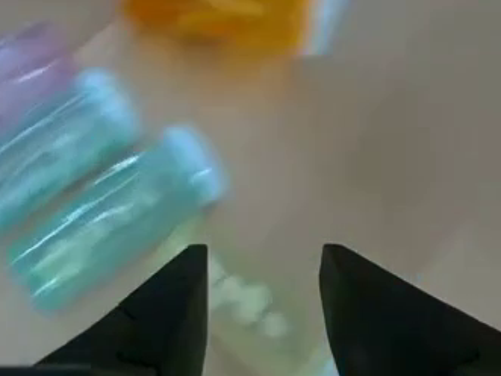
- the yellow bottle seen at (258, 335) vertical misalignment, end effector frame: down by 4 cm
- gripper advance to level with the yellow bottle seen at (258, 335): 4 cm
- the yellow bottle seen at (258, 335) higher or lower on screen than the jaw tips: lower
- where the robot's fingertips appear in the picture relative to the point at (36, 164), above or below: below
